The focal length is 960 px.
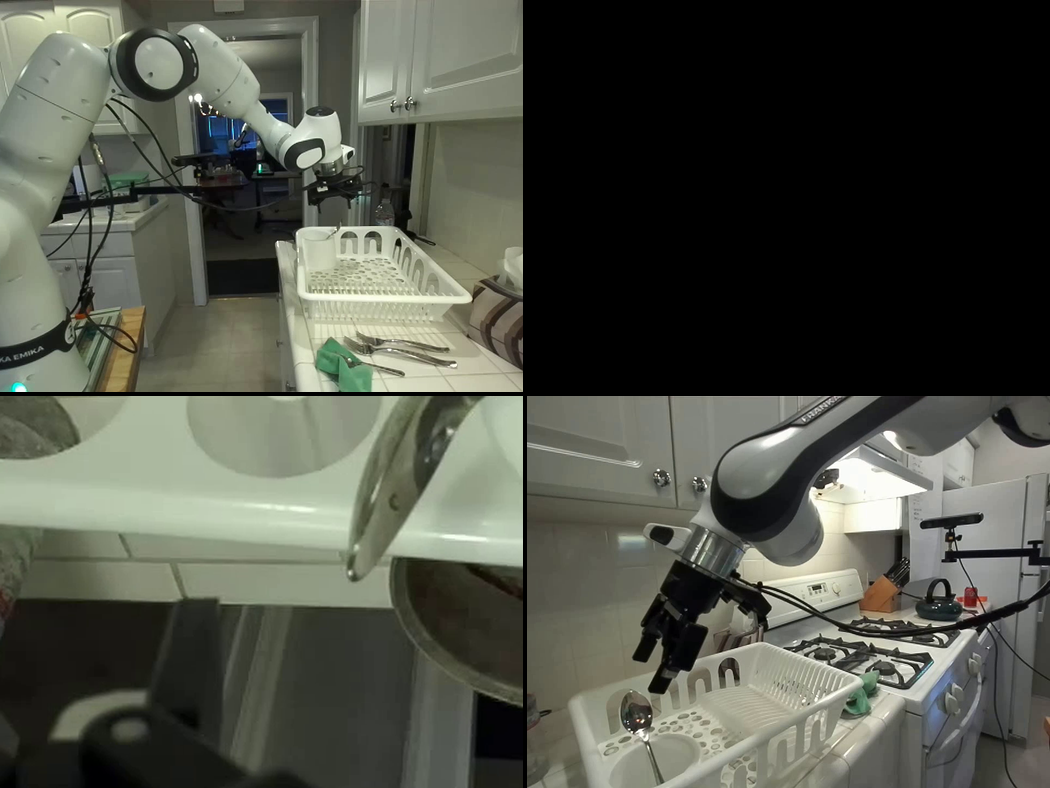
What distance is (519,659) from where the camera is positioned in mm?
424

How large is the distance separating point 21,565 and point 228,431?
101 mm

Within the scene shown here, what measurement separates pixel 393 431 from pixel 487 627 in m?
0.236

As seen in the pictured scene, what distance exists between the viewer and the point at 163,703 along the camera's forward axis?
127mm

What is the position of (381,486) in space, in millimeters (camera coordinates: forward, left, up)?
(208, -26, 23)

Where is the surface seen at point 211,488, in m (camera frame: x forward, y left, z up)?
(0.272, 0.014, 0.030)

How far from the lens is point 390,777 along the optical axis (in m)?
1.539

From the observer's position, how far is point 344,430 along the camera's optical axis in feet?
1.286

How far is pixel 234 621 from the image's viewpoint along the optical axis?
1658mm

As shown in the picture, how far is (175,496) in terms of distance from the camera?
0.274 m

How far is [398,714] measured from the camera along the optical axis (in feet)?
5.221

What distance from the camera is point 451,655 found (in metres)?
0.410

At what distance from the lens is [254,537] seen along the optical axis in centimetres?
27.5

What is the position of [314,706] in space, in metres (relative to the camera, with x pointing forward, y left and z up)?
(1.624, -0.090, -0.190)
